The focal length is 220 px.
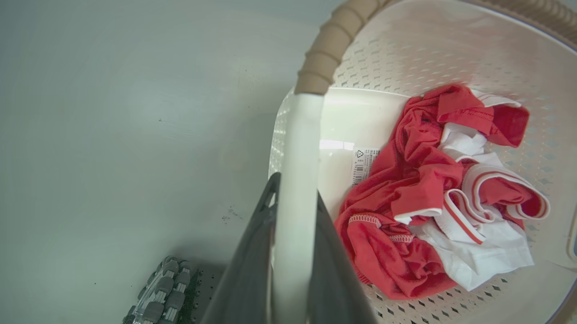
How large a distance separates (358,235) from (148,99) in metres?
0.34

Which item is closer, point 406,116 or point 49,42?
point 406,116

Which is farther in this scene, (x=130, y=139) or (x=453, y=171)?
(x=130, y=139)

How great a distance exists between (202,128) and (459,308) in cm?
39.3

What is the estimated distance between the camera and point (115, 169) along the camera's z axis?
0.33 m

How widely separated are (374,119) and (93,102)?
1.205ft

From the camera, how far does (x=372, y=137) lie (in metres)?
0.21

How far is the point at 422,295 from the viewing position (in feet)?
0.62

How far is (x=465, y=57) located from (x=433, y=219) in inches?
4.93

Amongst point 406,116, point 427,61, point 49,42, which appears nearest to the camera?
point 427,61

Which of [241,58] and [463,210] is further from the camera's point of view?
[241,58]

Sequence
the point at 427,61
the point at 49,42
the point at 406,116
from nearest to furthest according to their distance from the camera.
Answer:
the point at 427,61, the point at 406,116, the point at 49,42

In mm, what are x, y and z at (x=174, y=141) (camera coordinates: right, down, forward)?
(-179, -49, 342)

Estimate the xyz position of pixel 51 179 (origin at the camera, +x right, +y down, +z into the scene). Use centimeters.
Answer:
(-35.2, 1.0, 30.9)

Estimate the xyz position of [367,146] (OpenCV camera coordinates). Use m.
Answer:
(0.075, -0.026, 0.212)

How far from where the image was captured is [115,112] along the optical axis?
0.31m

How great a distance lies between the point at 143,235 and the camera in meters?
0.39

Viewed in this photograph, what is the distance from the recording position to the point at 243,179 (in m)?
0.42

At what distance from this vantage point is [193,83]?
33.4 centimetres

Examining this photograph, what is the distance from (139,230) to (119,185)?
0.298 ft

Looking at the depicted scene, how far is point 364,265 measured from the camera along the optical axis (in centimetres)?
18.6

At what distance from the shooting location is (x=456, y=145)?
19.2 cm

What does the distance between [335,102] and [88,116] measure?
0.34 m
